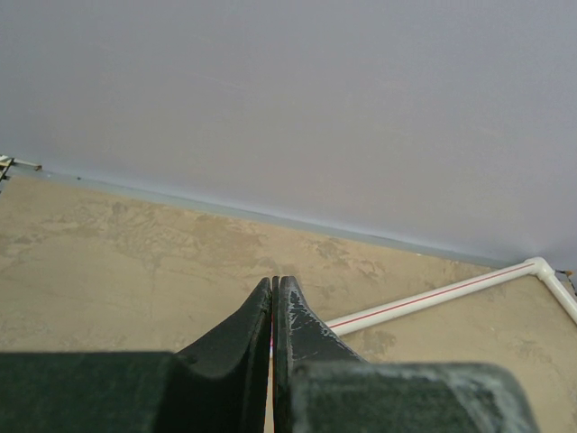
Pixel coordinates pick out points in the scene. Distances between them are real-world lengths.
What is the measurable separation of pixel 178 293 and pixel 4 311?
19.5 centimetres

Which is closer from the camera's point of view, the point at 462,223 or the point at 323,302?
the point at 323,302

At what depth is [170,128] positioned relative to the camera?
0.539m

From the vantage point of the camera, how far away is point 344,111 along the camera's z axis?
1.692 ft

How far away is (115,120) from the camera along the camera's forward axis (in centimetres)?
52.8

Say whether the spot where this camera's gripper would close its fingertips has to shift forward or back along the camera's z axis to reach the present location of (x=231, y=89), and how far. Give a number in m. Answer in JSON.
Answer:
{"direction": "forward", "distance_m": 0.343}

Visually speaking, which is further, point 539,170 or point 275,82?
point 539,170

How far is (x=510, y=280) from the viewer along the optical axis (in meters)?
0.781

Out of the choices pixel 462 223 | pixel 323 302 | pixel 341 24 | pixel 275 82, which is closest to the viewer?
pixel 341 24

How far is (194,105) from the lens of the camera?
0.509 meters

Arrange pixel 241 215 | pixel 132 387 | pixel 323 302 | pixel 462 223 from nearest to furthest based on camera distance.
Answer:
pixel 132 387, pixel 323 302, pixel 241 215, pixel 462 223

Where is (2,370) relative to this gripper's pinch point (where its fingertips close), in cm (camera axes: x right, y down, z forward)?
(-2.0, -1.4, -11.6)

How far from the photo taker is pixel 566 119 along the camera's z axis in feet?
1.739

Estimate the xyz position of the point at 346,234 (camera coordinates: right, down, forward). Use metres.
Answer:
(0.106, 0.034, 0.706)

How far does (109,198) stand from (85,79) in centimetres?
17.9

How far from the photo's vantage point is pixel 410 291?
67.3 centimetres

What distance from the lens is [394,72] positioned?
0.471 metres

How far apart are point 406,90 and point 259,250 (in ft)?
1.046

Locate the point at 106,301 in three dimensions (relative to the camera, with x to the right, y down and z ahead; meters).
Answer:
(-0.230, 0.108, 0.493)

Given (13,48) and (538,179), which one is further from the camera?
(538,179)

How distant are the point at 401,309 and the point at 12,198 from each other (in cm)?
59.6

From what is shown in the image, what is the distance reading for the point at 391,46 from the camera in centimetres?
44.5

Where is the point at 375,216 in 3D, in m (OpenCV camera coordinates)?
(0.156, -0.001, 0.692)

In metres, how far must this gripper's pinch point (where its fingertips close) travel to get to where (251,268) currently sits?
0.453

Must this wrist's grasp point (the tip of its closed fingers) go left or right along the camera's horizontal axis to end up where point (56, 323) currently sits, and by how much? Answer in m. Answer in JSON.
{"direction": "left", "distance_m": 0.270}

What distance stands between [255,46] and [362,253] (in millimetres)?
397

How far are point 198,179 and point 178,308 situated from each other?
206mm
